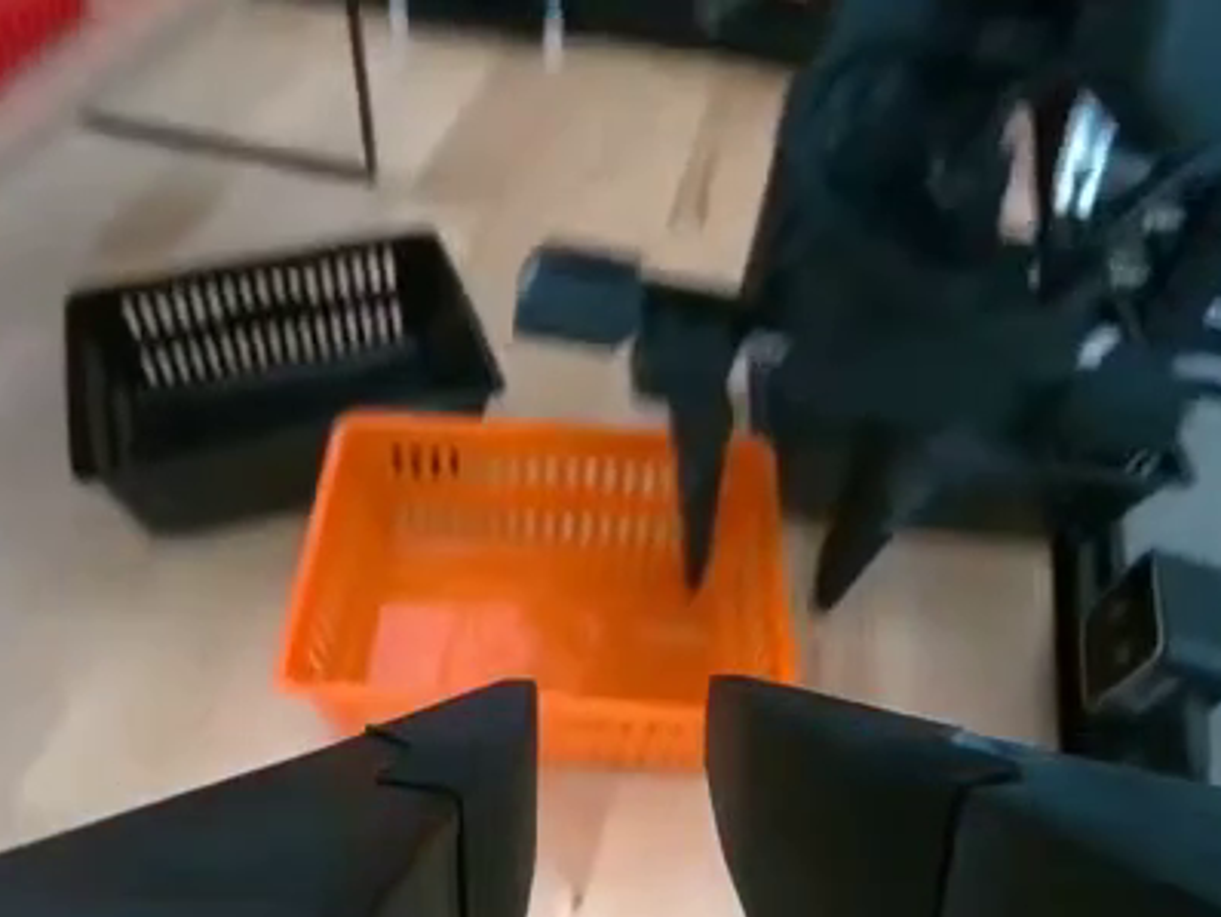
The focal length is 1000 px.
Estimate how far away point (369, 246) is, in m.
0.42
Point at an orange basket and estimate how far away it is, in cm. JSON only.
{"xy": [495, 547], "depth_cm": 37.9}
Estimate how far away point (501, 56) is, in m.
0.65
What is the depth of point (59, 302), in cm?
46.3
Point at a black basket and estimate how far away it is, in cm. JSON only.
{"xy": [222, 354], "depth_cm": 42.6}
